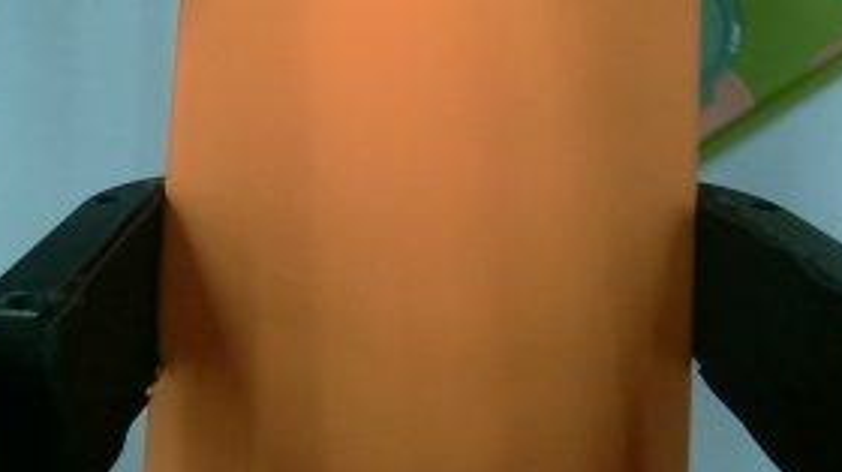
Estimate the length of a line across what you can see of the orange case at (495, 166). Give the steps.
Actual size ~ 6.5 cm
Edge pixels: (171, 160), (694, 170)
Apparent size = sqrt((694 - 171)**2 + (170 - 160)**2) = 523 px
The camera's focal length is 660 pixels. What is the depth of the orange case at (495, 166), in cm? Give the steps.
Distance = focal length * actual size / apparent size = 660 * 6.5 / 523 = 8.2 cm
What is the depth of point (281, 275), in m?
0.08
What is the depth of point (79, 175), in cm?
18.7
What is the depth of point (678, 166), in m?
0.08
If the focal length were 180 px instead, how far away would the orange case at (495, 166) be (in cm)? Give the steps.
Distance = focal length * actual size / apparent size = 180 * 6.5 / 523 = 2.2 cm
